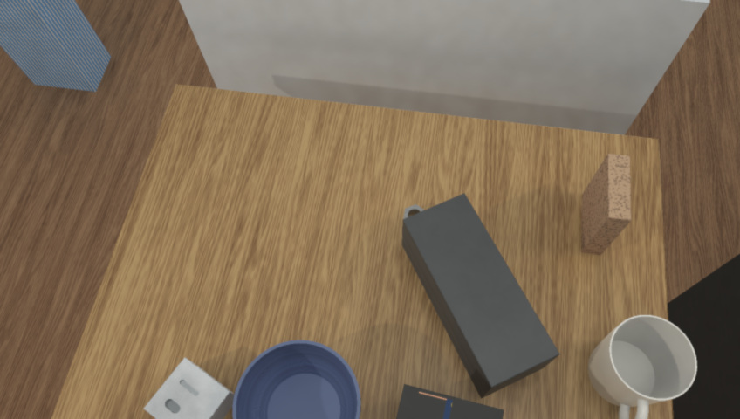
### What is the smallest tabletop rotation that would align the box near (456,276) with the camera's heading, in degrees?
20 deg

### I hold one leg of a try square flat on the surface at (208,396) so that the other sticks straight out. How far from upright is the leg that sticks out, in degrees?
0 deg

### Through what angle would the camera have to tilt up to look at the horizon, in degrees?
64 deg

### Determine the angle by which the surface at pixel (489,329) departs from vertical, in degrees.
90 deg

